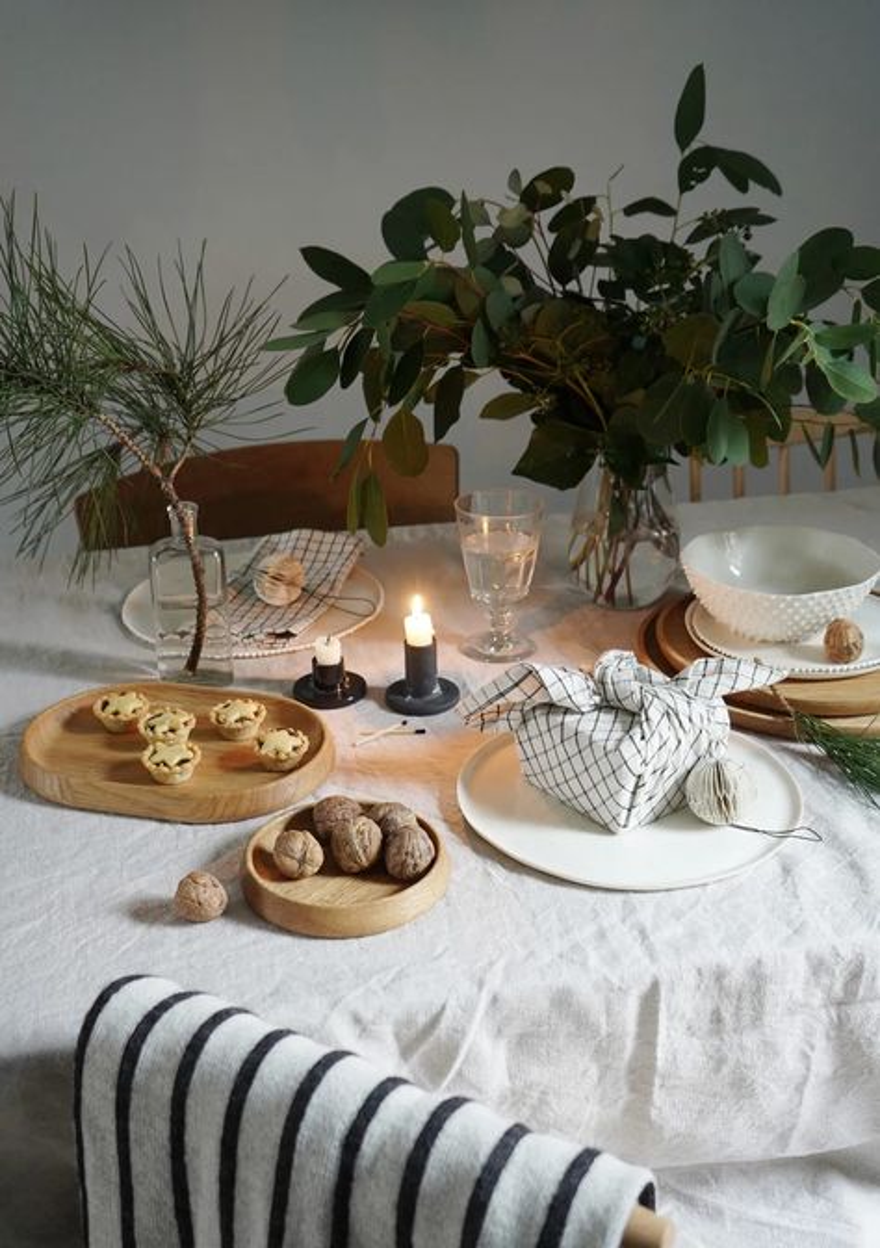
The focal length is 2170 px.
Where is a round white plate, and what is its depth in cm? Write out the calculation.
Pixel: (630, 849)
Edge pixels: (466, 819), (793, 827)
Apparent span = √((793 − 466)² + (827 − 819)²) = 327 px
Physical span ≈ 25.3 cm
Distance = focal length × physical span / apparent span = 2170 × 25.3 / 327 = 167.9 cm
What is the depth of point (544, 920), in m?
1.594
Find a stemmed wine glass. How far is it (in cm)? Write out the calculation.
Pixel: (498, 565)
Edge pixels: (498, 662), (500, 489)
Apparent span = √((500 − 498)² + (662 − 489)²) = 173 px
Physical span ≈ 15.7 cm
Distance = focal length × physical span / apparent span = 2170 × 15.7 / 173 = 196.9 cm
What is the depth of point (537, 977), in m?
1.544
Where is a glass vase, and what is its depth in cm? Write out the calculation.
Pixel: (188, 606)
Edge pixels: (182, 504), (197, 682)
Apparent span = √((197 − 182)² + (682 − 504)²) = 179 px
Physical span ≈ 15.9 cm
Distance = focal length × physical span / apparent span = 2170 × 15.9 / 179 = 192.8 cm
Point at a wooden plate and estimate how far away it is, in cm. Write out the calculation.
Pixel: (123, 777)
Edge pixels: (19, 758), (331, 762)
Apparent span = √((331 − 19)² + (762 − 758)²) = 312 px
Physical span ≈ 25.3 cm
Distance = focal length × physical span / apparent span = 2170 × 25.3 / 312 = 176.0 cm
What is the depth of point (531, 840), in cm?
167.5
